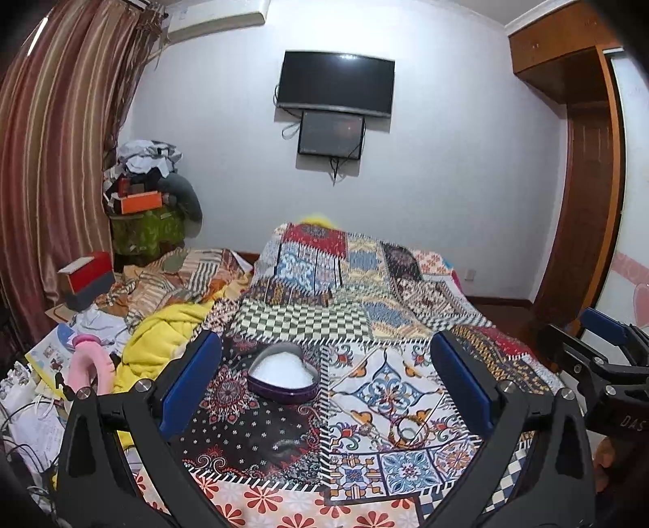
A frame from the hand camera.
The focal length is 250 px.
Give me the depth of the surface at (261, 437). Answer: 0.23 meters
What's the distance from my viewpoint to the surface at (163, 100)? Answer: 1.33 meters
What's the camera's distance to the surface at (358, 364)? Answer: 0.38 meters
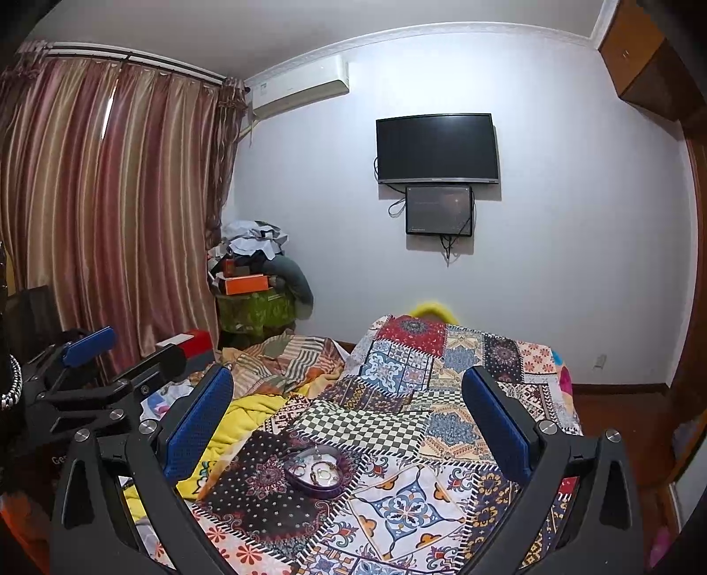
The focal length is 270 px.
Give me the depth of the surface at (341, 240). Answer: 1.82 meters
What's the distance from my viewpoint to the surface at (371, 76)? Answer: 1.46 meters
What's the camera's distance to the surface at (233, 82)? Answer: 1.73 meters
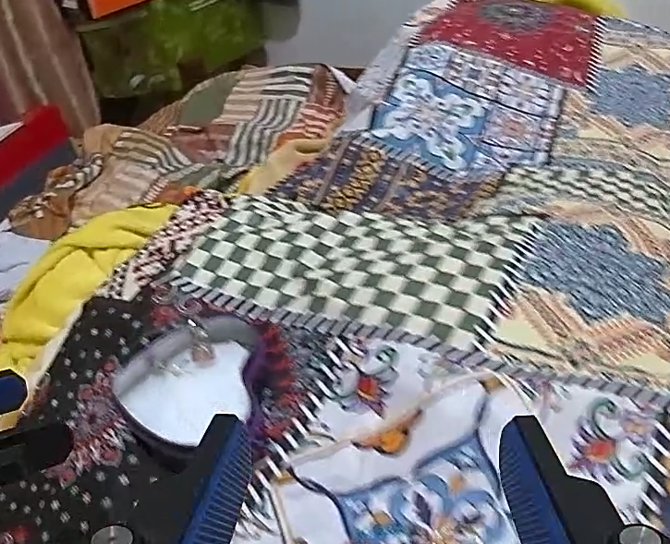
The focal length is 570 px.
Give me the depth of the surface at (282, 517). Answer: 0.28 meters
What's the distance from my viewpoint to the surface at (587, 76)? Answer: 0.67 meters
What's the camera's distance to the surface at (485, 80)? Answer: 0.67 meters
